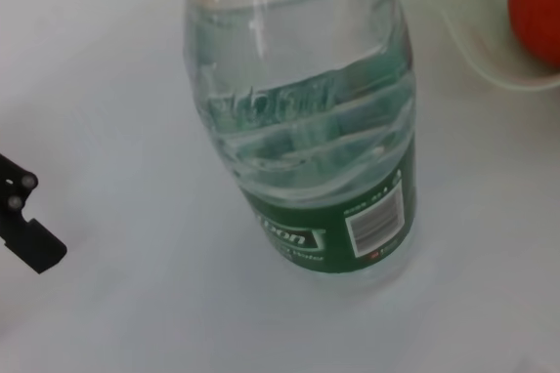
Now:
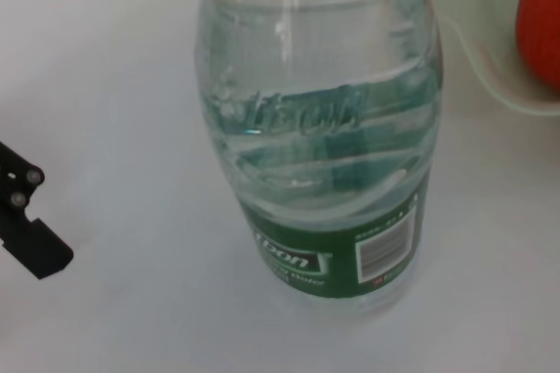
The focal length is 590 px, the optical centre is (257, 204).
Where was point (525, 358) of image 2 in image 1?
[521, 322]
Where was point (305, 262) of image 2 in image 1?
[302, 239]
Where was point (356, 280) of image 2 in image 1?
[352, 254]
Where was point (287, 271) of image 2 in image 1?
[289, 250]
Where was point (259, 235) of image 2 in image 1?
[259, 217]
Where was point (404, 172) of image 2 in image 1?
[382, 149]
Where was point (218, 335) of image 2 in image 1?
[232, 314]
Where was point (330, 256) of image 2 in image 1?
[324, 232]
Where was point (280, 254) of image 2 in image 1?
[279, 233]
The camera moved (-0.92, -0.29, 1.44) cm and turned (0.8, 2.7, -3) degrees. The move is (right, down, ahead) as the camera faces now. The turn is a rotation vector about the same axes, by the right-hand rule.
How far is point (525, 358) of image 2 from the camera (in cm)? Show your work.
Match in image 1: (521, 322)
Lens distortion: small
Without the rotation = (521, 322) rotated by (-0.8, -2.7, 3) degrees = (482, 341)
Disparity in x = 482 − 525 = -43 px
Pixels from centre = 482 − 257 = 225 px
Depth = (focal length × move right − pixels from centre × move ahead) / disparity = (590 × (-0.92) − 225 × 1.44) / (-43) = (-542.8 − 324) / (-43) = -866.8 / (-43) = 20.2 cm
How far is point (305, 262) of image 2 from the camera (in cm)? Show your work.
Match in image 1: (302, 239)
Lens distortion: small
Without the rotation = (302, 239) rotated by (-0.8, -2.7, 3) degrees = (272, 249)
Disparity in x = 272 − 305 = -33 px
Pixels from centre = 272 − 257 = 15 px
Depth = (focal length × move right − pixels from centre × move ahead) / disparity = (590 × (-0.92) − 15 × 1.44) / (-33) = (-542.8 − 21.6) / (-33) = -564.4 / (-33) = 17.1 cm
